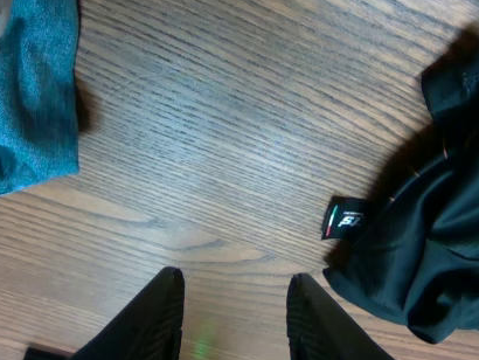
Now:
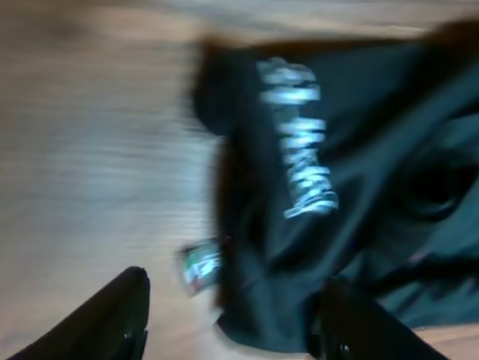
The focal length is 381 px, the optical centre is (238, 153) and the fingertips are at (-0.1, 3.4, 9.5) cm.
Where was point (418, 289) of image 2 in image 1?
out of view
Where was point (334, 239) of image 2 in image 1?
out of view
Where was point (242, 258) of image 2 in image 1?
[401, 221]
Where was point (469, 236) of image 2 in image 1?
out of view
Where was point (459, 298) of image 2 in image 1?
out of view
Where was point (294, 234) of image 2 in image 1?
[478, 212]
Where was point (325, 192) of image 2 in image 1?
out of view
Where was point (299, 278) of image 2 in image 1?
[449, 254]
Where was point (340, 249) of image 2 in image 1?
out of view
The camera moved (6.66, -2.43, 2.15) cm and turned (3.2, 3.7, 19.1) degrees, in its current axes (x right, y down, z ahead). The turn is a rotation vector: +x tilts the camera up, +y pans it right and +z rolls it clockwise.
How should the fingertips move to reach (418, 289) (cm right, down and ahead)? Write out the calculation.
Match in image 1: out of view, so can't triangulate
Estimated depth: about 15.8 cm
Right of the camera = (x - centre x) * depth / focal length = (418 - 238) * 15.8 / 381 = 7.5 cm
Down from the camera = (y - centre y) * depth / focal length = (289 - 153) * 15.8 / 381 = 5.6 cm
Offset = (right, down, depth) - fingertips = (7.5, 5.6, 15.8) - (-0.1, 3.4, 9.5) = (7.6, 2.2, 6.3) cm
Would the fingertips close on that exact spot? no
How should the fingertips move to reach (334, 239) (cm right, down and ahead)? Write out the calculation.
Match in image 1: out of view, so can't triangulate
Estimated depth: about 13.2 cm
Right of the camera = (x - centre x) * depth / focal length = (334 - 238) * 13.2 / 381 = 3.3 cm
Down from the camera = (y - centre y) * depth / focal length = (239 - 153) * 13.2 / 381 = 3.0 cm
Offset = (right, down, depth) - fingertips = (3.3, 3.0, 13.2) - (-0.1, 3.4, 9.5) = (3.4, -0.4, 3.7) cm
Would the fingertips close on that exact spot? no
